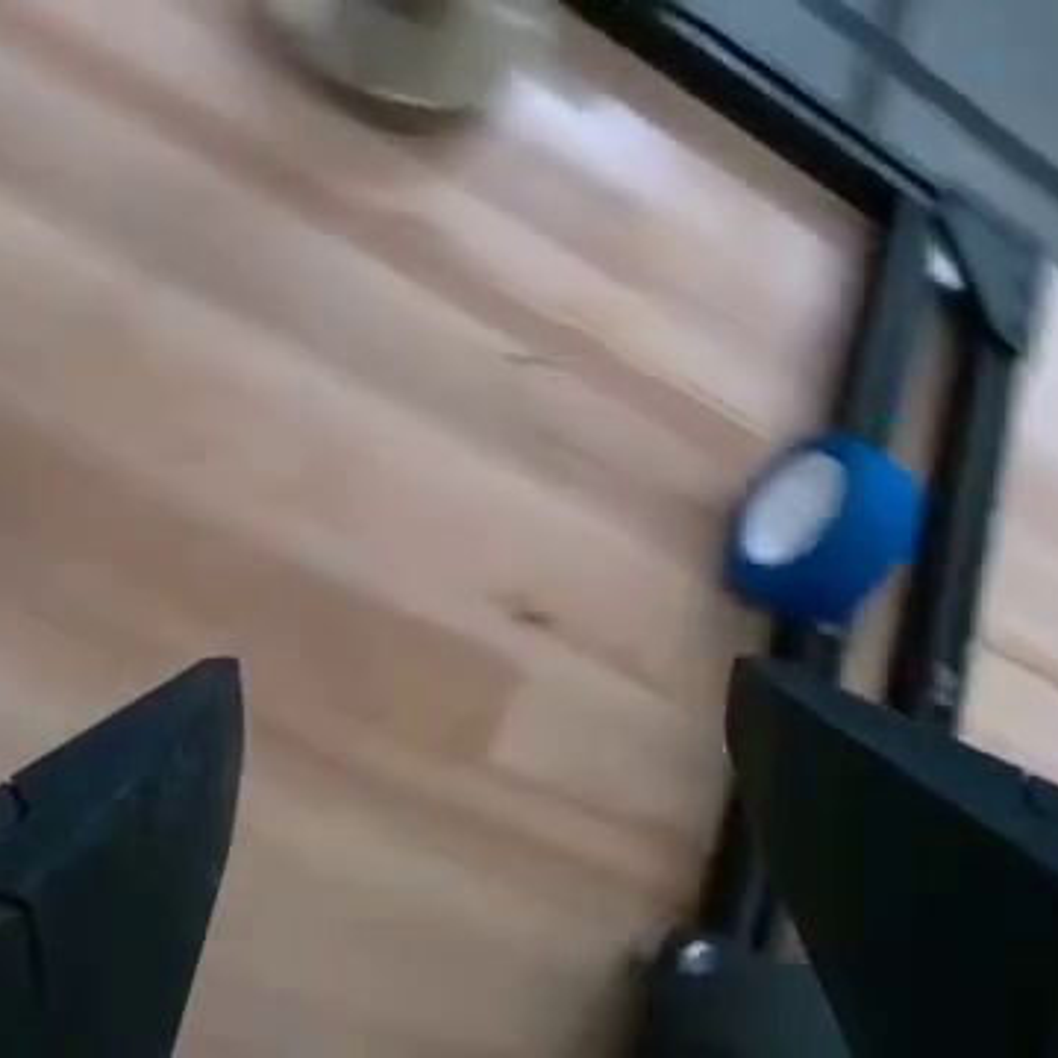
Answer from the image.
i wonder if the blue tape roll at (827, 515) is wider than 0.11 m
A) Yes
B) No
B)
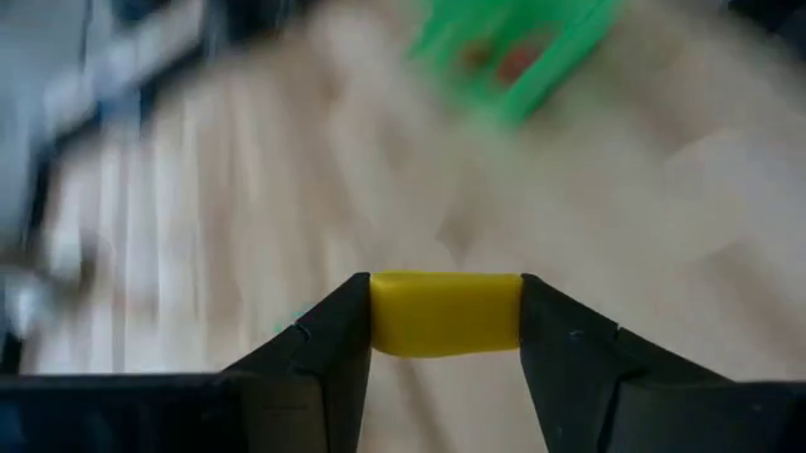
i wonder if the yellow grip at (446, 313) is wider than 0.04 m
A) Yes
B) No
B)
